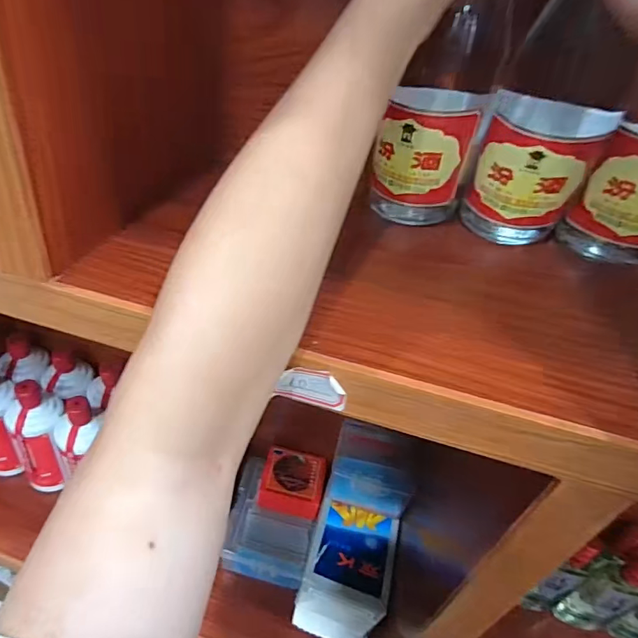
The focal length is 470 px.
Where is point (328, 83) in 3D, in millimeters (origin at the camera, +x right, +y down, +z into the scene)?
(1, -97, 209)

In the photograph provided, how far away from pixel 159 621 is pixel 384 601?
429 mm

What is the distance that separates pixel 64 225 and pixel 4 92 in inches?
2.98

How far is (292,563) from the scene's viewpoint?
0.603 meters

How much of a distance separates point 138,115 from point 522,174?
267mm

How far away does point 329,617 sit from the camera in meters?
0.517

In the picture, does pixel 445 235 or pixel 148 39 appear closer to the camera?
pixel 148 39

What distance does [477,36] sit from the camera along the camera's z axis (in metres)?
0.329

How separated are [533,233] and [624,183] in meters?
0.065

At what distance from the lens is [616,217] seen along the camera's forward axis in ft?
1.198

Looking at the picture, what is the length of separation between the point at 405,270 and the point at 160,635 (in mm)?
262

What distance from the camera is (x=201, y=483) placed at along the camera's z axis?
17.1cm

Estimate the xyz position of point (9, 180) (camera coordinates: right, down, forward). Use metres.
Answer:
(-0.155, -0.068, 0.217)

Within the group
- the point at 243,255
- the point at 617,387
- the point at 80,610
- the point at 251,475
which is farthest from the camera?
the point at 251,475

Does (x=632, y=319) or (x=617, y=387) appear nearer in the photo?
(x=617, y=387)

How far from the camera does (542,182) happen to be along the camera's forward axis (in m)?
0.348

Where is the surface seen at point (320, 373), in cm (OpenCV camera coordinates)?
(-0.1, 2.9, 24.0)

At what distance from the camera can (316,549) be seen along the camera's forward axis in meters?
0.532

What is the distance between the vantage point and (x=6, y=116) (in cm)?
20.2

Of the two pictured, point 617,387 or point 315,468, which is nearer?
point 617,387

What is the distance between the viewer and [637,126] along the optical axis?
1.116ft

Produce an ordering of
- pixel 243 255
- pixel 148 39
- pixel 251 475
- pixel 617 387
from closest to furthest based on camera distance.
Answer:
1. pixel 243 255
2. pixel 617 387
3. pixel 148 39
4. pixel 251 475

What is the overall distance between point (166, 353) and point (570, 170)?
0.980 feet
